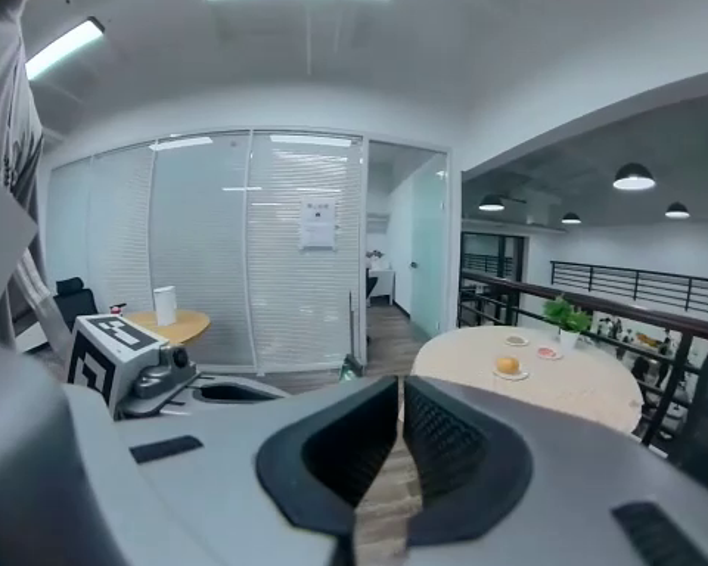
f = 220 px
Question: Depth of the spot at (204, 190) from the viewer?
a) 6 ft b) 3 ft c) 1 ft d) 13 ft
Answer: a) 6 ft

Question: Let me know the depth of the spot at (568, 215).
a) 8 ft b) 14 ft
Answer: b) 14 ft

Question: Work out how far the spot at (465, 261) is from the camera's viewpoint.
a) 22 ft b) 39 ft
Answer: a) 22 ft

